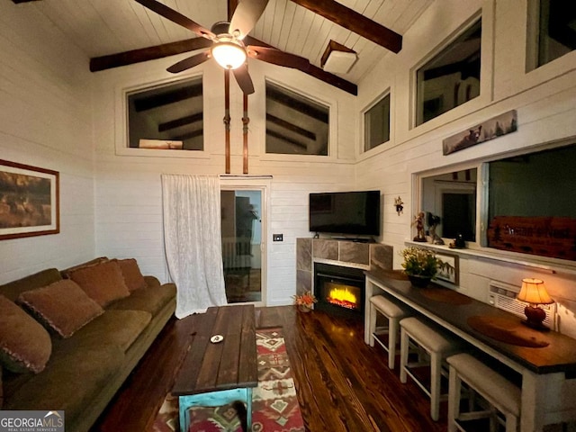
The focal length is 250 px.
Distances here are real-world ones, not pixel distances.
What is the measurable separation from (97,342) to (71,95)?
309 cm

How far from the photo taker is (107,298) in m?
2.67

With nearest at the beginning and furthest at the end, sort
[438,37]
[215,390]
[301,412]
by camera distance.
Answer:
[215,390] < [301,412] < [438,37]

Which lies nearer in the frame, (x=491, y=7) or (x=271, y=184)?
(x=491, y=7)

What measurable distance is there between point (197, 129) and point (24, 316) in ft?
10.1

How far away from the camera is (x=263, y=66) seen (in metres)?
4.05

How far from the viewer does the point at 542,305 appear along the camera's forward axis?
1626mm

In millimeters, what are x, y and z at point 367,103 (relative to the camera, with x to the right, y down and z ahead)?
(1248, -1756, 3865)

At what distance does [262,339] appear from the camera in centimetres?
297

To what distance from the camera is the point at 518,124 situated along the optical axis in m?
1.75

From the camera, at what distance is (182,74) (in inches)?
153

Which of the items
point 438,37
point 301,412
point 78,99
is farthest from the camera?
point 78,99

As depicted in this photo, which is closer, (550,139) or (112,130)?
(550,139)

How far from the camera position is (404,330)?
2164 millimetres

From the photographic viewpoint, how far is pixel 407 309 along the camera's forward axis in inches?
104

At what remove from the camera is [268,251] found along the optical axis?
4.07 meters

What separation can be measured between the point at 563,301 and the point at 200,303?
3.94 metres

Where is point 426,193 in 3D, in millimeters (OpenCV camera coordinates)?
(1586, -253, 2832)

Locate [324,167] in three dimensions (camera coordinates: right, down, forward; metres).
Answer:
(0.62, -0.83, 4.23)

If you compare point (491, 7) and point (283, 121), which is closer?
point (491, 7)

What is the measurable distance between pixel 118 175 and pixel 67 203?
804 millimetres

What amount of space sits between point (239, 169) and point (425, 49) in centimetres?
281

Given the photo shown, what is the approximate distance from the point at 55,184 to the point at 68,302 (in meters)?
1.52
